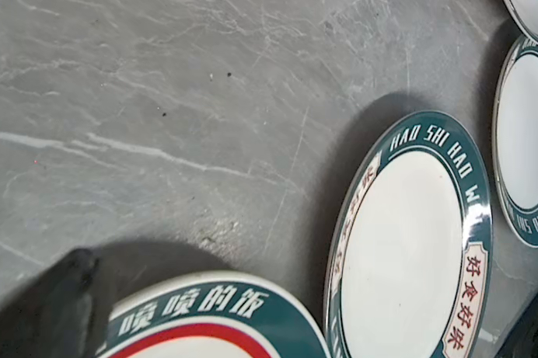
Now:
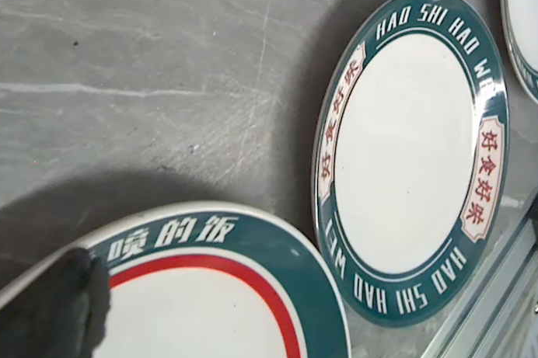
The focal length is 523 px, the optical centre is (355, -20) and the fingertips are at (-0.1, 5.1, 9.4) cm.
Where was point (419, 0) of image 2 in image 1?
[427, 121]
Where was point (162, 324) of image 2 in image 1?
out of view
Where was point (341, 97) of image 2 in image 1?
[357, 198]
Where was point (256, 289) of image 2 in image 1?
out of view
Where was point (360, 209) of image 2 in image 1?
[360, 316]
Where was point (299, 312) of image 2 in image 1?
out of view
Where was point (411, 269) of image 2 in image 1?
out of view
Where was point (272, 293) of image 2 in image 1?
out of view
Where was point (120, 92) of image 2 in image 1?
[188, 162]
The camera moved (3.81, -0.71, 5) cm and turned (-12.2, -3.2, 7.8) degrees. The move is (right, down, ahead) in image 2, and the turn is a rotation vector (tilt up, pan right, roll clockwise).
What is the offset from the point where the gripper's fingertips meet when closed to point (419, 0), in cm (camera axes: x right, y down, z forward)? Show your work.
Same point in image 1: (427, 121)
Lens distortion: small
Without the rotation = (427, 121) rotated by (12.2, 3.2, -7.8) degrees = (465, -5)
Shift in x = 465 - 419 = 46 px
Pixels from centre = 465 - 355 = 110 px
Depth = (focal length × move right - pixels from centre × move ahead) / shift = (523 × 3.81 - 110 × 5) / 46 = (1992.63 - 550) / 46 = 1442.63 / 46 = 31.4 cm
Right of the camera = (x - centre x) × depth / focal length = (419 - 355) × 31.4 / 523 = 3.8 cm
Down from the camera = (y - centre y) × depth / focal length = (0 - (-20)) × 31.4 / 523 = 1.2 cm
From the fingertips = (right, down, depth) - fingertips = (3.8, 1.2, 31.4) - (-0.1, 5.1, 9.4) = (3.9, -3.9, 22.0) cm
Would closing now pinch that exact spot? no
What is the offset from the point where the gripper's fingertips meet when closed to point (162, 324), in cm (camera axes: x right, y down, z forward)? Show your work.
Same point in image 1: out of view, so can't triangulate
Estimated depth ≈ 21.1 cm
Right of the camera ≈ -7.8 cm
Down from the camera ≈ 13.0 cm
From the fingertips = (right, down, depth) - fingertips = (-7.8, 13.0, 21.1) - (-0.1, 5.1, 9.4) = (-7.7, 7.9, 11.7) cm
Would closing now pinch that exact spot? no
